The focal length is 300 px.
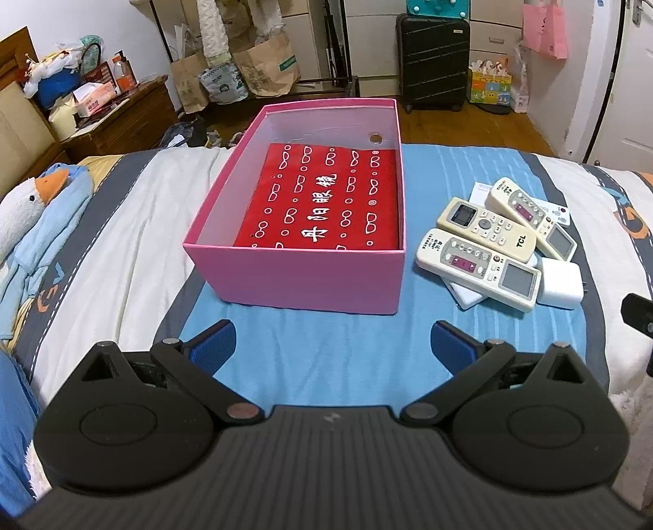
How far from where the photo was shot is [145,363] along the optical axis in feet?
0.249

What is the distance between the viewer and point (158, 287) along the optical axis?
1.239ft

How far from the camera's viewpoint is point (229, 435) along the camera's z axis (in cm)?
5.1

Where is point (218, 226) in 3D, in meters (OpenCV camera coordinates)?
(-0.130, -0.031, 0.334)

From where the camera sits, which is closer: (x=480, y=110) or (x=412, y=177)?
(x=412, y=177)

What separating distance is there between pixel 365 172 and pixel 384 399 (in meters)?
0.296

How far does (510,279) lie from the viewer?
0.279m

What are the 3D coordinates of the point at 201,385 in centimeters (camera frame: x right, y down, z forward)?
(-3.2, 3.3, 6.6)

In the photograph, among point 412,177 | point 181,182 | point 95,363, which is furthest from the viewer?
point 181,182

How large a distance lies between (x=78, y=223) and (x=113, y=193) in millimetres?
112

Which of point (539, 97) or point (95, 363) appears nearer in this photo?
point (95, 363)

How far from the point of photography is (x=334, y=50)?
1579mm

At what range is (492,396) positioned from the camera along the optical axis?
58mm

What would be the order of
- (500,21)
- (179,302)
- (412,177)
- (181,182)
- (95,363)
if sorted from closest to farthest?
(95,363) < (179,302) < (412,177) < (181,182) < (500,21)

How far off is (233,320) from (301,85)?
5.332ft

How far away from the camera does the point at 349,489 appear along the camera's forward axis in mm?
39

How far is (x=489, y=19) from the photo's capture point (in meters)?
1.115

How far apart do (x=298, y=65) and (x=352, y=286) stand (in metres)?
1.686

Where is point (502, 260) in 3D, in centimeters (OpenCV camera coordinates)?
(18.5, 0.8, 29.3)

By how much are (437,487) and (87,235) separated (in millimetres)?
689

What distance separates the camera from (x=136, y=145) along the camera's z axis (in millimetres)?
880

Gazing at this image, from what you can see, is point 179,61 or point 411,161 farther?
point 179,61

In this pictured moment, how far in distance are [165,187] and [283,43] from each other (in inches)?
46.87
